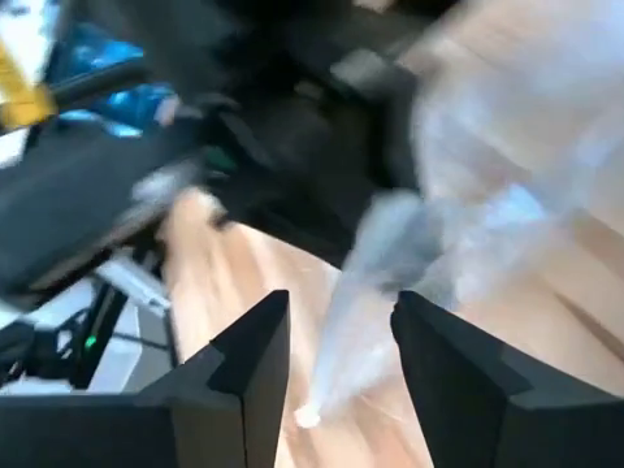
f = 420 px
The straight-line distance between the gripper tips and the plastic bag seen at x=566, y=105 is 4.3 inches.
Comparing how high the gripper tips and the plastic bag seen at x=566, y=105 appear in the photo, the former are lower.
